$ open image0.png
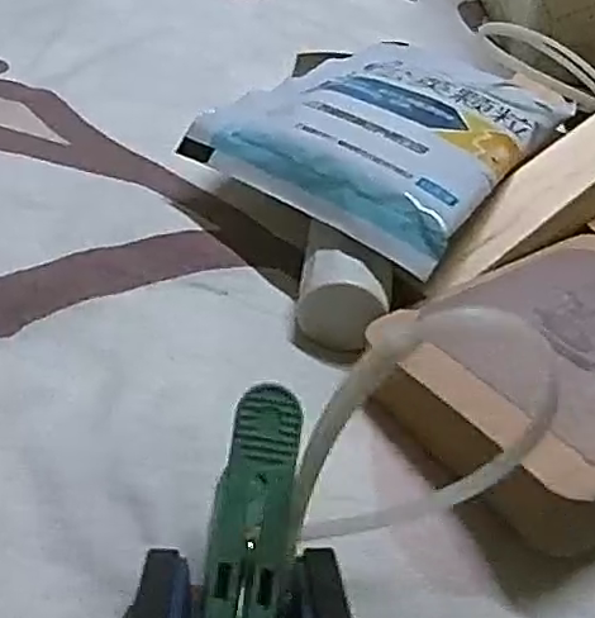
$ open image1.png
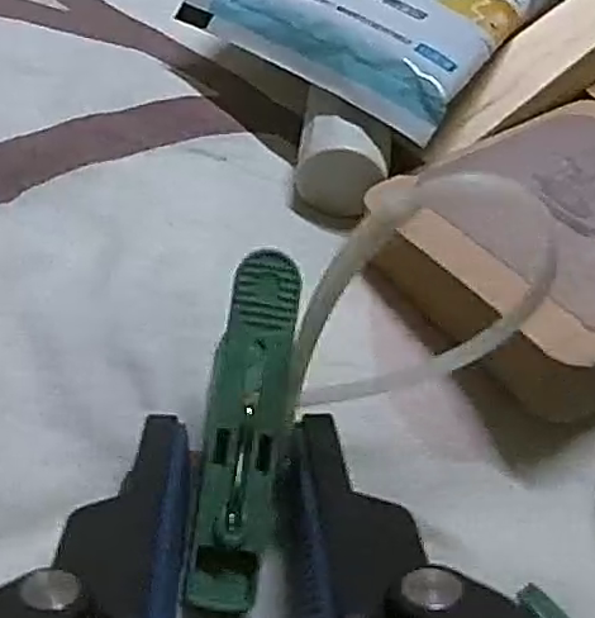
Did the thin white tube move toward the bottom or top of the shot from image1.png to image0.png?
bottom
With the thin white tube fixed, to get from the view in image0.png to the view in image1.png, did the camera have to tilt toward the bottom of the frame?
yes
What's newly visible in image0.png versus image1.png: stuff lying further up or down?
up
